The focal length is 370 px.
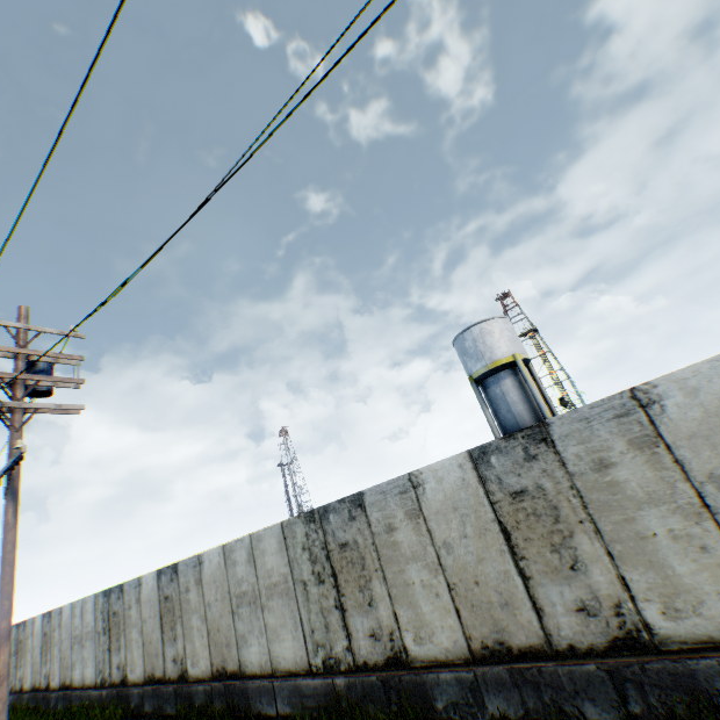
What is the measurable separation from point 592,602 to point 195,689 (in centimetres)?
1015

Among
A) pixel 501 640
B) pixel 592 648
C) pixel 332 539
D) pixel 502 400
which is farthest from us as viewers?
pixel 502 400

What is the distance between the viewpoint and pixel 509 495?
576 centimetres

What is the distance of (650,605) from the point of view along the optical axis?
4.61 m

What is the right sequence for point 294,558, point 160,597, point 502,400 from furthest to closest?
point 502,400
point 160,597
point 294,558

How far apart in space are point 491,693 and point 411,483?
3124 millimetres

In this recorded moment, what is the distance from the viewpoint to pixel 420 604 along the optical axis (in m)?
6.34

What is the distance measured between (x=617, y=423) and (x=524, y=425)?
18.7 metres

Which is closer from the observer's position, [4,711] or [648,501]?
[648,501]

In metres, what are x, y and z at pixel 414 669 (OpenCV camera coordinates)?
(0.90, 5.22, 6.23)

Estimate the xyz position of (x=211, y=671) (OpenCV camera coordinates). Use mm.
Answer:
(-3743, 7902, 9285)

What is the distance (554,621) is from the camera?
5.17 m

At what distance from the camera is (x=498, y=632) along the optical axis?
5.56 m

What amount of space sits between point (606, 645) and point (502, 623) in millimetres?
1320

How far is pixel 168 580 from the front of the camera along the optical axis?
36.3ft

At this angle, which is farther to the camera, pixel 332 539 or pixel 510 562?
pixel 332 539

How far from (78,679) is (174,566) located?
8190 millimetres

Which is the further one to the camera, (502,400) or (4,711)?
(502,400)

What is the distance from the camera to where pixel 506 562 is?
222 inches

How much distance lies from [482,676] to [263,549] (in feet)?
17.4

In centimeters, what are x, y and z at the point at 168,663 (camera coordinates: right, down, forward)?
(-543, 866, 1044)

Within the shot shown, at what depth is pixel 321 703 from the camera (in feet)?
23.6

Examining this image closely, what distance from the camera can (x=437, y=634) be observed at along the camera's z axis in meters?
6.10
